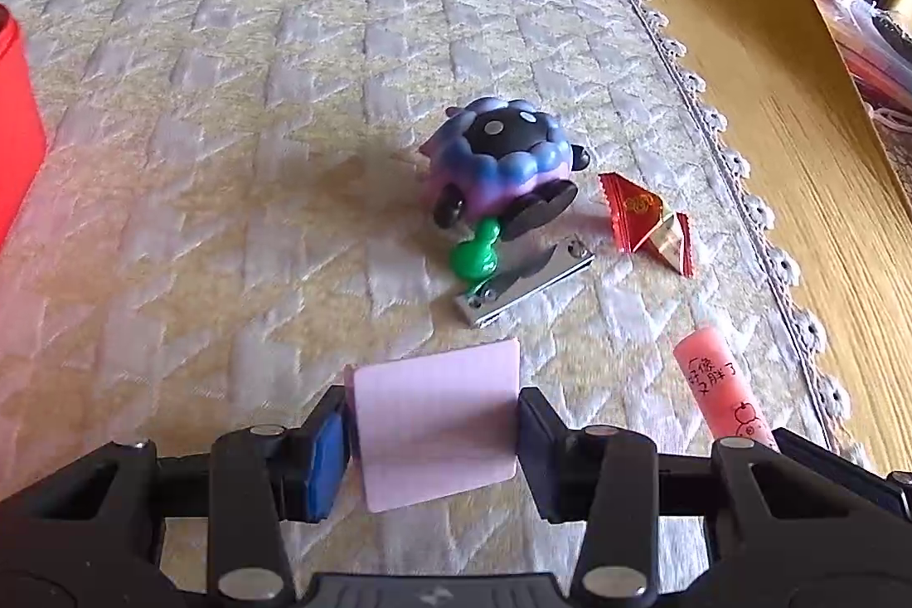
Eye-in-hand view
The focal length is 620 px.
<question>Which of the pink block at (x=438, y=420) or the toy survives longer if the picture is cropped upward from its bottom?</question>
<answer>the toy</answer>
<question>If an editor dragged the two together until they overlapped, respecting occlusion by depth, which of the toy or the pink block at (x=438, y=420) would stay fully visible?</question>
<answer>the pink block</answer>
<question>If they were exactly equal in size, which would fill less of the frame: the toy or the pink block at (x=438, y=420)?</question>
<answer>the toy</answer>
